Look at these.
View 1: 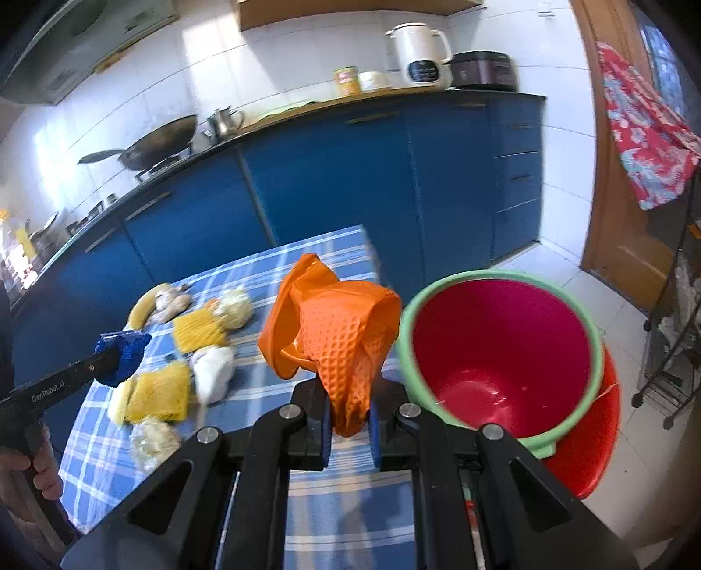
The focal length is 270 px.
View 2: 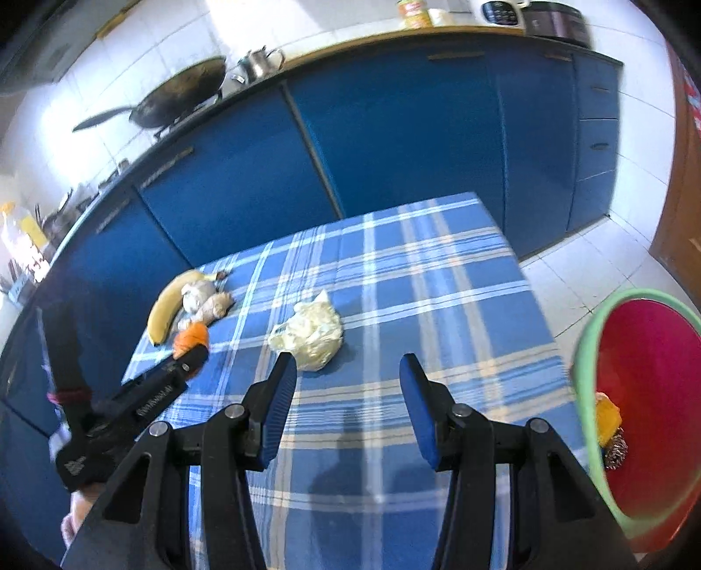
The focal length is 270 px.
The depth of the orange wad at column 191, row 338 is 217 mm.
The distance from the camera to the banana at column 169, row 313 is 349 mm.
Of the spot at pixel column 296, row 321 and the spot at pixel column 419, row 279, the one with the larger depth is the spot at pixel column 419, row 279.
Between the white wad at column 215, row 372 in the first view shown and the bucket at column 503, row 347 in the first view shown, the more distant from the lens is the bucket.
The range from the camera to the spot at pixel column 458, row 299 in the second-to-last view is 352 mm.
